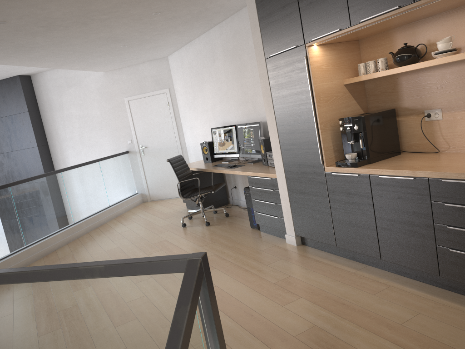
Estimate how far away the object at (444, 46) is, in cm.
275.7
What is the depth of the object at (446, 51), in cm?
276.2
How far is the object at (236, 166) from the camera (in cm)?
537.2
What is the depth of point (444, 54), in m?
2.753
